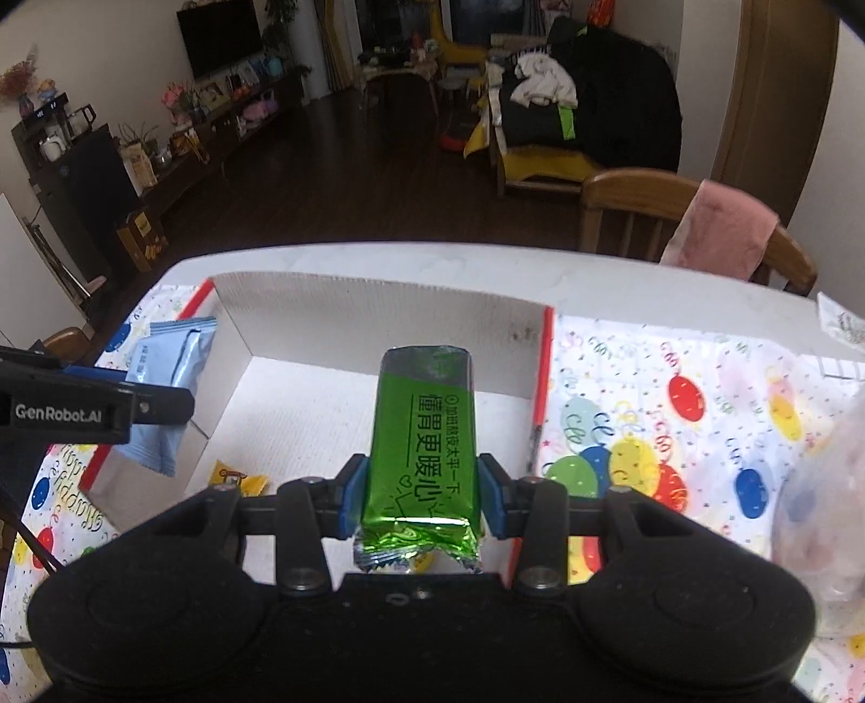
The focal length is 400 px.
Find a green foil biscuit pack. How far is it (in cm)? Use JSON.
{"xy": [421, 506], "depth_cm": 12.2}
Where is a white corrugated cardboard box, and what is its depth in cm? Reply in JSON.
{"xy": [290, 379], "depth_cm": 36.3}
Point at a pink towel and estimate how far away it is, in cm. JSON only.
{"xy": [725, 230], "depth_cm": 49.0}
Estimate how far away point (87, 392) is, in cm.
9.5
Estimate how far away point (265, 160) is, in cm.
256.8
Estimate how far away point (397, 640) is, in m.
0.044
